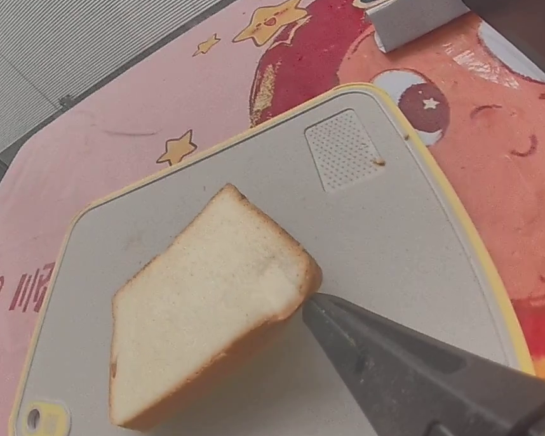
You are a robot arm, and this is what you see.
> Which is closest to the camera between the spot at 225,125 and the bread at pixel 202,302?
bread at pixel 202,302
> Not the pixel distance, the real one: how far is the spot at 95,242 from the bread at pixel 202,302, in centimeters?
13.3
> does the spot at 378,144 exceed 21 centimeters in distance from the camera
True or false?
False
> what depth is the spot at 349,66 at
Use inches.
8.0
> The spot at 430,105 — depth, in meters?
0.165
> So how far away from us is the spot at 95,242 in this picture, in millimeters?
214
